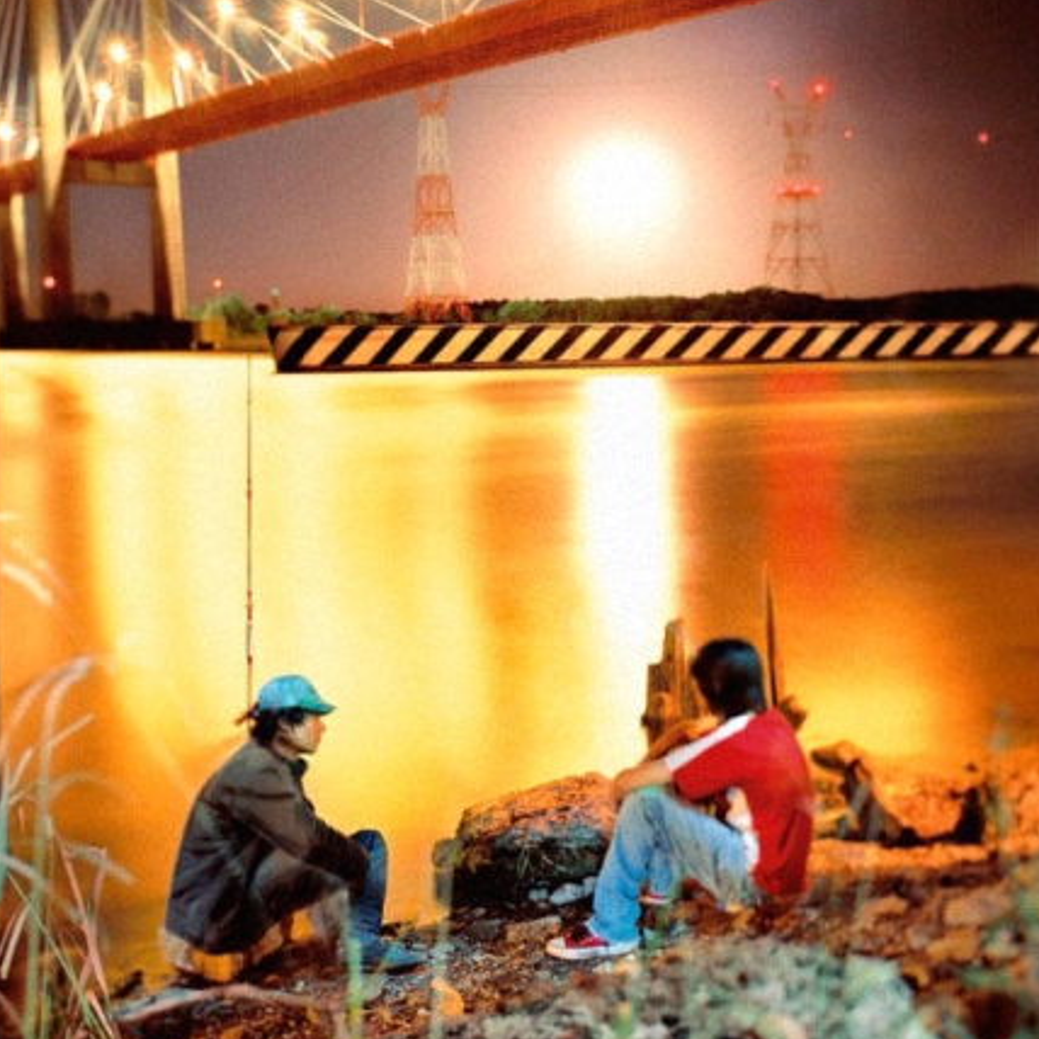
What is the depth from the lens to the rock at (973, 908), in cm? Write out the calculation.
Opposite edges: (942, 921), (1011, 897)
Physical span across the view: about 13.1 cm
Span in the image = sqrt((1011 - 942)^2 + (921 - 897)^2) = 73 px
Focal length: about 1270 px
Distance from the camera = focal length * physical span / span in the image = 1270 * 13.1 / 73 = 227.9 cm
